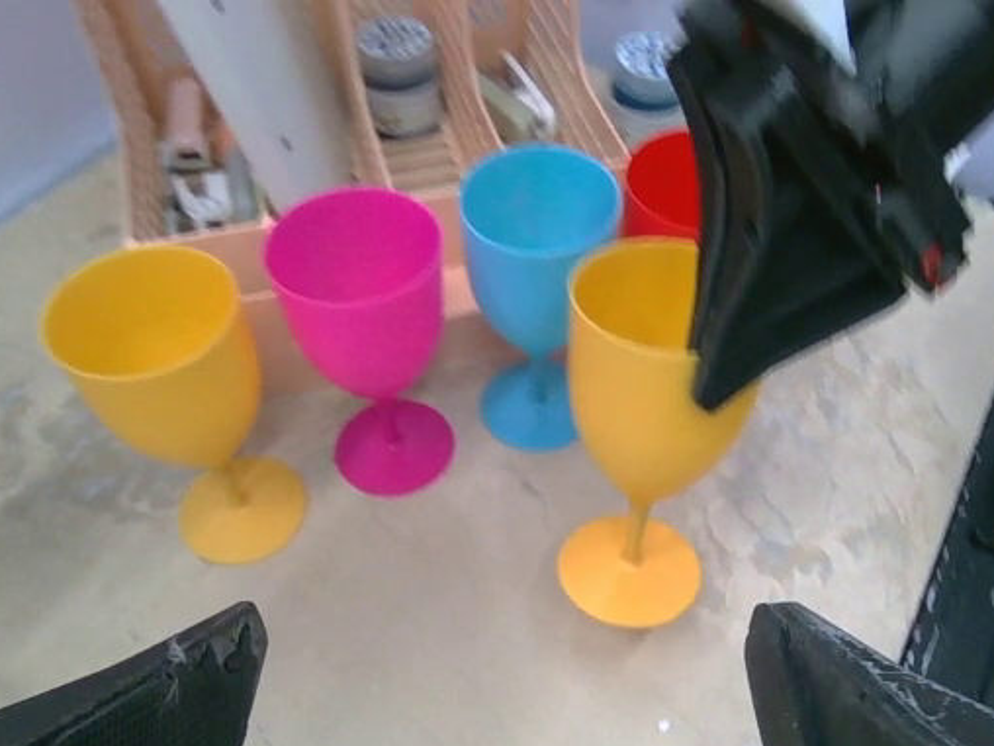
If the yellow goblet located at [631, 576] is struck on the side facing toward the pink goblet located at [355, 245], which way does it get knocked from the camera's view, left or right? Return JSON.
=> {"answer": "right"}
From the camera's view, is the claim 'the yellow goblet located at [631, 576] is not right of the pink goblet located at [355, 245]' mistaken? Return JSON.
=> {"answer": "yes"}
